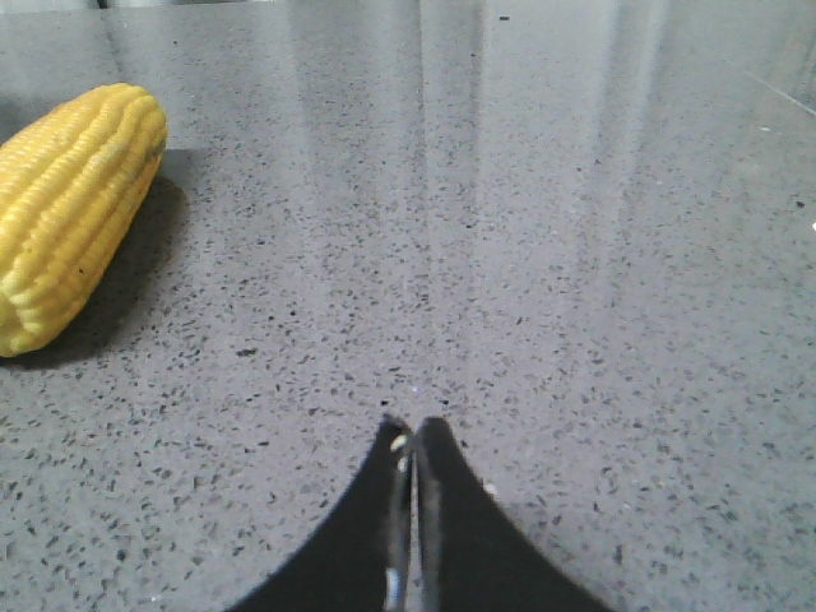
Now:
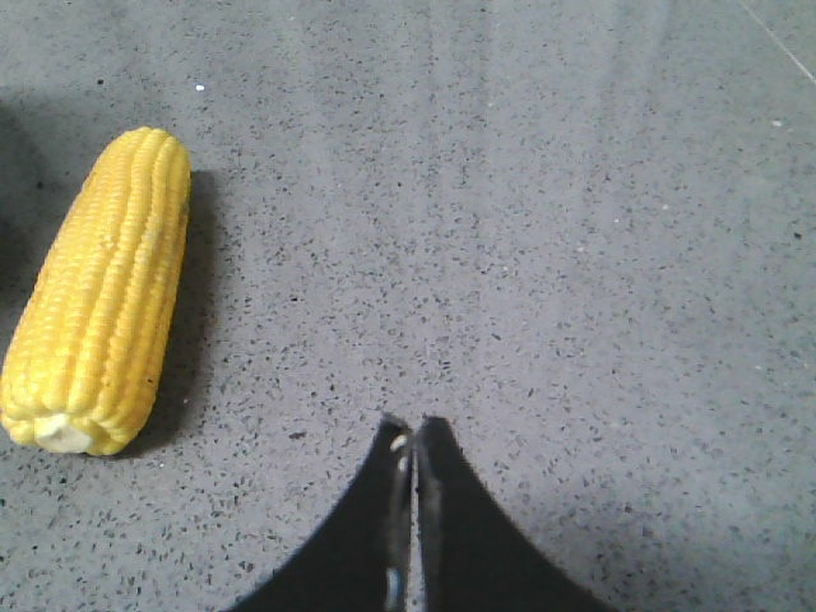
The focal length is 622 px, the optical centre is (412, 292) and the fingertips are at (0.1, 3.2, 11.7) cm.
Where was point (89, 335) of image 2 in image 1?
[19, 202]
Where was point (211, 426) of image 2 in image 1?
[146, 343]
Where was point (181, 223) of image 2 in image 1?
[148, 161]
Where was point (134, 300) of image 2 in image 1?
[79, 191]
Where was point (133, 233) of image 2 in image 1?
[92, 141]
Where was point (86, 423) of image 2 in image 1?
out of view
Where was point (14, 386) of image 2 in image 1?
out of view
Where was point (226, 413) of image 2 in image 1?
[166, 332]
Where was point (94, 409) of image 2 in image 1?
[7, 275]
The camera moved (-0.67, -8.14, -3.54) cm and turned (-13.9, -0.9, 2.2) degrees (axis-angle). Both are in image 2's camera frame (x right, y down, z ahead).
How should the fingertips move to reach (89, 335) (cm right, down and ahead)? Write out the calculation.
Match in image 1: (19, 202)
Lens distortion: small
Corrected for the turn = (19, 202) rotated by (13.9, 0.9, -2.2) degrees = (1, 57)
Disparity in y = 57 − 335 = -278 px
Pixels from centre = 57 − 292 = -235 px
Depth = (focal length × move down − pixels from centre × move ahead) ÷ disparity = (622 × (-8.14) − (-235) × (-3.54)) ÷ (-278) = (-5063.08 − 831.9) ÷ (-278) = -5894.98 ÷ (-278) = 21.2 cm
Right of the camera = (x − centre x) × depth ÷ focal length = (89 − 412) × 21.2 ÷ 622 = -11.0 cm
Down from the camera = (y − centre y) × depth ÷ focal length = (335 − 292) × 21.2 ÷ 622 = 1.5 cm
From the fingertips = (right, down, depth) − fingertips = (-11.0, 1.5, 21.2) − (0.1, 3.2, 11.7) = (-11.1, -1.7, 9.5) cm
Is that point where the fingertips would close? no
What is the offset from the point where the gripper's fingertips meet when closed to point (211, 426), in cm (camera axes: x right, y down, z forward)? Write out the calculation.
Match in image 1: (146, 343)
Lens distortion: small
Corrected for the turn = (146, 343) rotated by (13.9, 0.9, -2.2) degrees = (155, 201)
Disparity in y = 201 − 426 = -225 px
Pixels from centre = 201 − 292 = -91 px
Depth = (focal length × move down − pixels from centre × move ahead) ÷ disparity = (622 × (-8.14) − (-91) × (-3.54)) ÷ (-225) = (-5063.08 − 322.14) ÷ (-225) = -5385.22 ÷ (-225) = 23.9 cm
Right of the camera = (x − centre x) × depth ÷ focal length = (211 − 412) × 23.9 ÷ 622 = -7.7 cm
Down from the camera = (y − centre y) × depth ÷ focal length = (426 − 292) × 23.9 ÷ 622 = 5.1 cm
From the fingertips = (right, down, depth) − fingertips = (-7.7, 5.1, 23.9) − (0.1, 3.2, 11.7) = (-7.8, 1.9, 12.2) cm
Is that point where the fingertips would close? no
